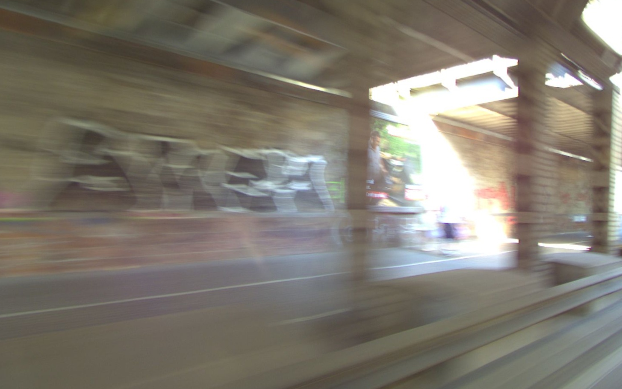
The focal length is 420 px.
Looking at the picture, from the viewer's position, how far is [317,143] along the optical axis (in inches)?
448

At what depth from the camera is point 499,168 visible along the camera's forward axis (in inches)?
718

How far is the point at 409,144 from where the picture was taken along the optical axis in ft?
45.0

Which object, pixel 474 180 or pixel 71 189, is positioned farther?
pixel 474 180

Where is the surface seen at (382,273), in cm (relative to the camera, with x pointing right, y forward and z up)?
(139, 814, -147)

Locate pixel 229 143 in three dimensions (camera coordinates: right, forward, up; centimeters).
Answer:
(-182, 956, 110)

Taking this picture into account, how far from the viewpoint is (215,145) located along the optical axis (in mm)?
9346

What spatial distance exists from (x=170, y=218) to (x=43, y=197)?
221 cm

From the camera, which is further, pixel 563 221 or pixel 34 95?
pixel 563 221

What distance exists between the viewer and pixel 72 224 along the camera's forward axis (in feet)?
23.9

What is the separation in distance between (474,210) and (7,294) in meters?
15.3

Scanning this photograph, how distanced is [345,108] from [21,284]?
593 centimetres

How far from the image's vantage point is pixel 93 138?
768cm

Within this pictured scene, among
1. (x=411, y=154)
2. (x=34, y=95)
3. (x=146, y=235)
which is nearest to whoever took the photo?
(x=34, y=95)

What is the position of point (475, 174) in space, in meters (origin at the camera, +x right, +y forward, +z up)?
(6.46, 16.87, 0.74)

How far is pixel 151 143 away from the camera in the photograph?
27.6ft

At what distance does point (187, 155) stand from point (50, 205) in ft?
8.95

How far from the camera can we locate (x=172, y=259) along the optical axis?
8.48 m

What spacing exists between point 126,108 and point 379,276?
5679 mm

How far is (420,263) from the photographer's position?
9737 mm

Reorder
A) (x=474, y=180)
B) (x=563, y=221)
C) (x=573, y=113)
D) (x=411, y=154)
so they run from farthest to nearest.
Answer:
1. (x=563, y=221)
2. (x=474, y=180)
3. (x=573, y=113)
4. (x=411, y=154)

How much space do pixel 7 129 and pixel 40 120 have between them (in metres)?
0.51

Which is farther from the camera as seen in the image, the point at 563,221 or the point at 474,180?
the point at 563,221
